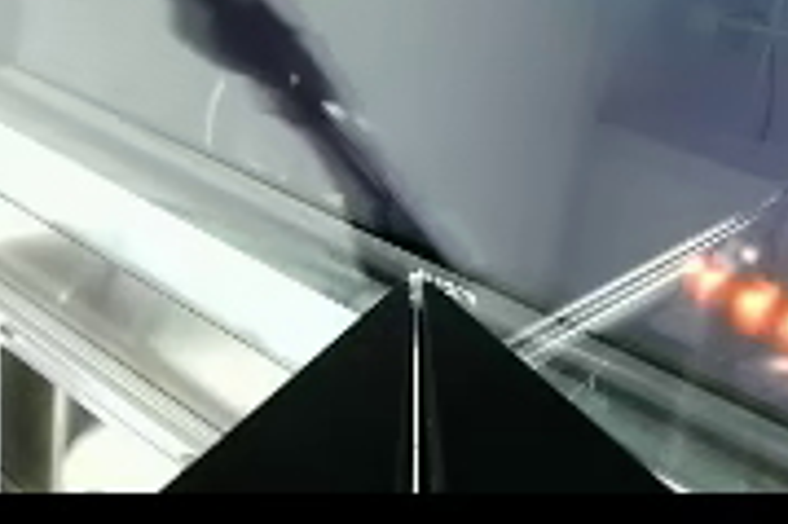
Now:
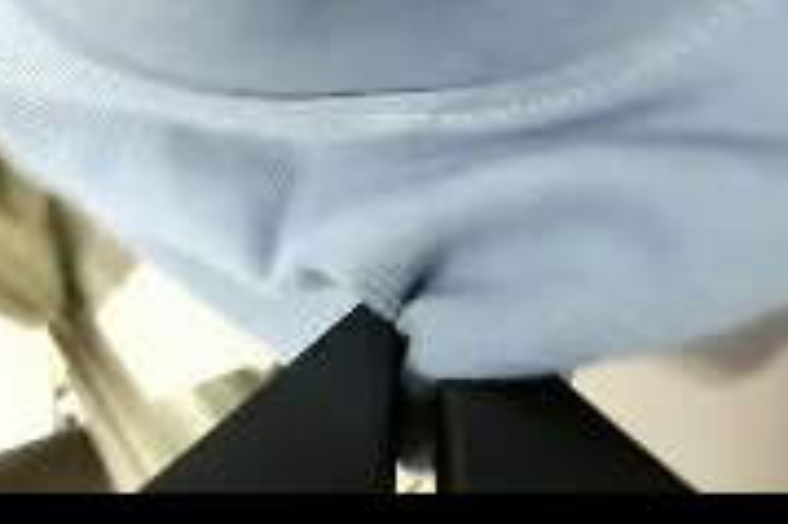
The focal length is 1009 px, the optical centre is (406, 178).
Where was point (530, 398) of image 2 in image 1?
on the gripper
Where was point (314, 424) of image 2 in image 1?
on the gripper
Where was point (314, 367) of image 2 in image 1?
on the gripper
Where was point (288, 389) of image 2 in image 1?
on the gripper
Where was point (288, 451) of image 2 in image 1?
on the gripper
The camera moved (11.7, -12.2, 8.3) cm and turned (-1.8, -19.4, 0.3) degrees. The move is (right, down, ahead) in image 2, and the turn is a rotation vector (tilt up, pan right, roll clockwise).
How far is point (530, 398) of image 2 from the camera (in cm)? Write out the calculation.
Match in image 1: it moves with the camera, so can't triangulate
Depth by eye ~ 12.0 cm
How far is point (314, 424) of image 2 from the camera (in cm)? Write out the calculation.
Match in image 1: it moves with the camera, so can't triangulate
Depth by eye ~ 11.2 cm
